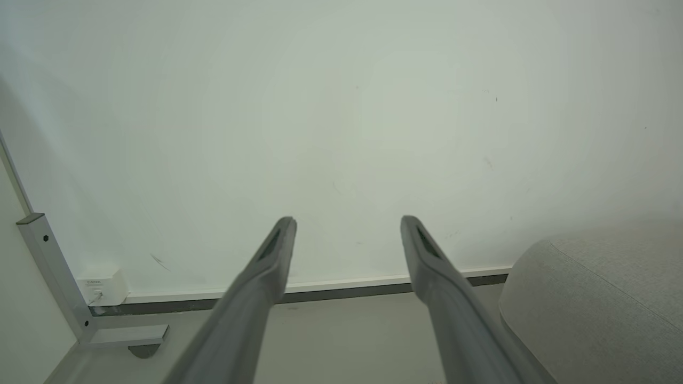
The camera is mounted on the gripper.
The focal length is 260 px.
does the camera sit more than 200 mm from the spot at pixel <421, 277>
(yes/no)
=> No.
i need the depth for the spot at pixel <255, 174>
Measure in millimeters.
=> About 646 mm.
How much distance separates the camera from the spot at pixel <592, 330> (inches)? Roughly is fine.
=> Depth: 17 in.
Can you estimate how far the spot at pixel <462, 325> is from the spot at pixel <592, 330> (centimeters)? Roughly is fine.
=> About 57 cm apart.
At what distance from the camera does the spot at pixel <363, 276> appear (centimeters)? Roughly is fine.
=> It's roughly 82 cm from the lens.
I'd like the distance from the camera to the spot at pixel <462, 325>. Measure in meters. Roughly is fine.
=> Depth: 0.06 m.
